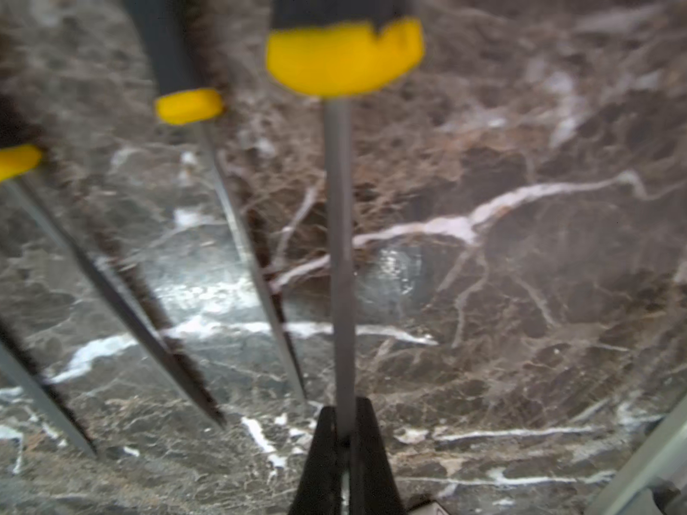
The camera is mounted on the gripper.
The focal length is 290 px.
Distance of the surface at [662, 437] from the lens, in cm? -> 15.4 centimeters.
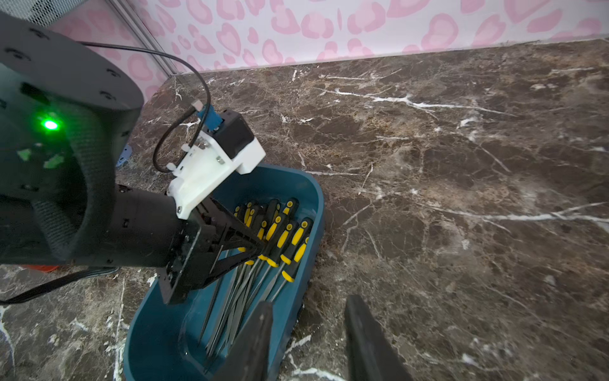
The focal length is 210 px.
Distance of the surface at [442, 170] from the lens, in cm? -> 28.2 centimeters.
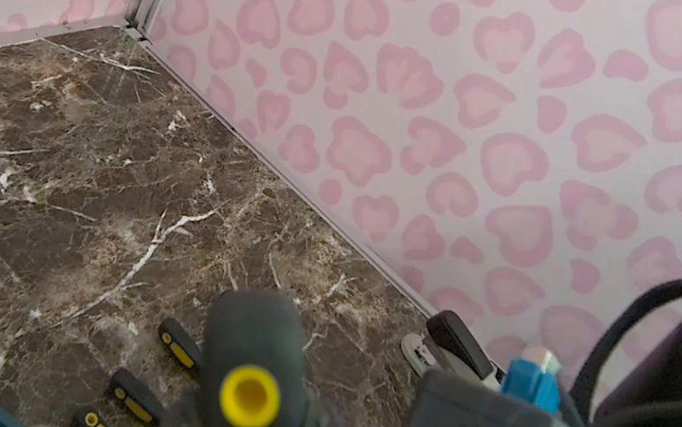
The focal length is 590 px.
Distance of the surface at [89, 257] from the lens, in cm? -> 49.4 centimeters.
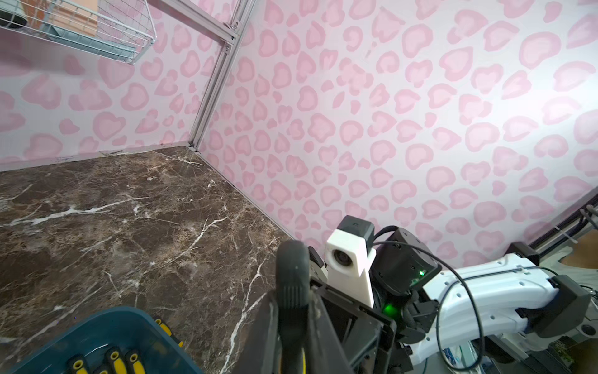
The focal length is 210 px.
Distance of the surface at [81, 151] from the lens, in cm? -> 48.9 centimeters.
